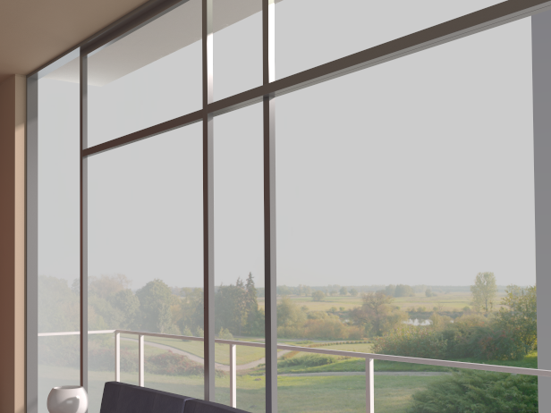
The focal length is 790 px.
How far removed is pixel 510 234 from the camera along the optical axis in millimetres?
22863

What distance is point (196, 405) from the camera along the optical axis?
3.42 meters

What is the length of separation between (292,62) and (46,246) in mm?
9065

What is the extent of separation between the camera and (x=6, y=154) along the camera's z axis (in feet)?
21.4

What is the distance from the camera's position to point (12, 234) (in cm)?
633

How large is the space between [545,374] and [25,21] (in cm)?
379

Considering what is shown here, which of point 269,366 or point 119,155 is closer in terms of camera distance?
point 269,366

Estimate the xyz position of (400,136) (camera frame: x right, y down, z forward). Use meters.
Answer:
(3.63, -2.03, 23.27)

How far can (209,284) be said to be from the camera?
416cm

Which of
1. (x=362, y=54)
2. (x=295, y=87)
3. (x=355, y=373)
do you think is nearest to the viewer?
(x=362, y=54)

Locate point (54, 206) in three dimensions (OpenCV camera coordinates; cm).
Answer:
(-655, -1, 2354)

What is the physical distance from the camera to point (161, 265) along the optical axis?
23.2 metres

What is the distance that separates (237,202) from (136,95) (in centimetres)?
439

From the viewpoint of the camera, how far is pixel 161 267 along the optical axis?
23.2 metres

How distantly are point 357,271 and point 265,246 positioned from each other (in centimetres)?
1935

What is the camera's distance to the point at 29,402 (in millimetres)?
6206

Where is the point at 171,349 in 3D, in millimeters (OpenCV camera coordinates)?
(-3048, 4171, 22989)

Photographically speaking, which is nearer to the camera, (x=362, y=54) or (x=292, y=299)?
(x=362, y=54)

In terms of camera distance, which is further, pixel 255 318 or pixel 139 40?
pixel 255 318

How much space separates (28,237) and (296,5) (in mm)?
18693

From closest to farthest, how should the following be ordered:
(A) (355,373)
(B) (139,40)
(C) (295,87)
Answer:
(C) (295,87) → (B) (139,40) → (A) (355,373)

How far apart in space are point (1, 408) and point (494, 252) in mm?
18513

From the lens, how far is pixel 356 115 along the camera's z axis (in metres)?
23.4
